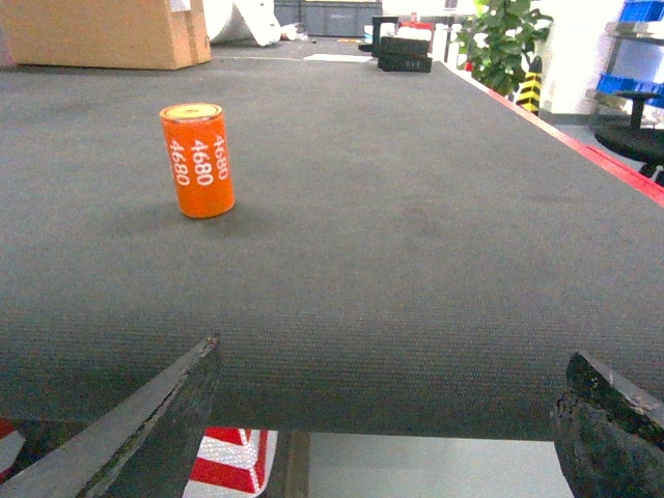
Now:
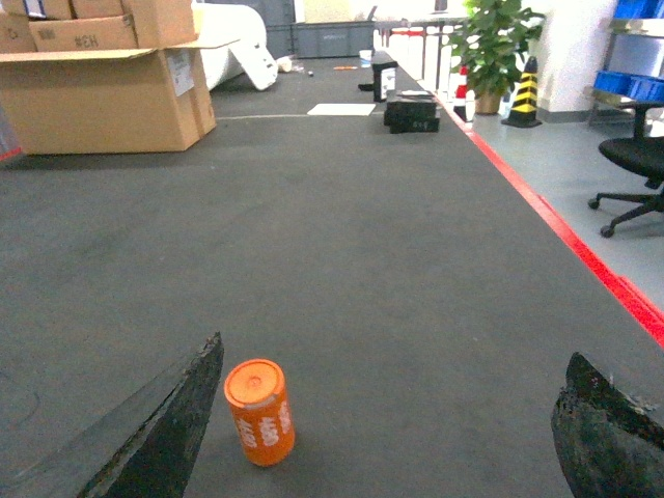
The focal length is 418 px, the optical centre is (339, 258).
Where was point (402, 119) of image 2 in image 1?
[395, 58]
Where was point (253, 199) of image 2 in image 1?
[236, 95]
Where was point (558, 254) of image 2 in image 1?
[530, 134]
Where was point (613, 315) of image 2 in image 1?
[576, 164]
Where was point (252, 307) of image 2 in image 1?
hidden
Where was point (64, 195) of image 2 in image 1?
[48, 85]
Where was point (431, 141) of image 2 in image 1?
[421, 76]
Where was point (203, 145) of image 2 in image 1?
[195, 69]
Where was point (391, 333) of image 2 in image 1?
[350, 160]
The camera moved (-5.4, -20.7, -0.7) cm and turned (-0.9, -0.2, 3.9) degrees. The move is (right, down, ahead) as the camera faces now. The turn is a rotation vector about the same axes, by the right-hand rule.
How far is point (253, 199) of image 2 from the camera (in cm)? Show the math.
In image 1: (236, 95)
Lens distortion: small
Corrected for the turn = (236, 95) rotated by (0.9, 0.2, -3.9) degrees = (226, 95)
Parallax in y = 95 - 199 = -104 px
Pixels from centre = 95 - 258 = -163 px
Depth = (focal length · move down - pixels from centre · move ahead) / parallax = (418 · (-20.7) - (-163) · (-0.7)) / (-104) = (-8652.6 - 114.1) / (-104) = -8766.7 / (-104) = 84.3 cm
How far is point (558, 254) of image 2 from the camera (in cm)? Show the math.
In image 1: (530, 134)
Lens distortion: small
Corrected for the turn = (530, 134) rotated by (0.9, 0.2, -3.9) degrees = (524, 114)
Parallax in y = 114 - 254 = -140 px
Pixels from centre = 114 - 258 = -144 px
Depth = (focal length · move down - pixels from centre · move ahead) / parallax = (418 · (-20.7) - (-144) · (-0.7)) / (-140) = (-8652.6 - 100.8) / (-140) = -8753.4 / (-140) = 62.5 cm
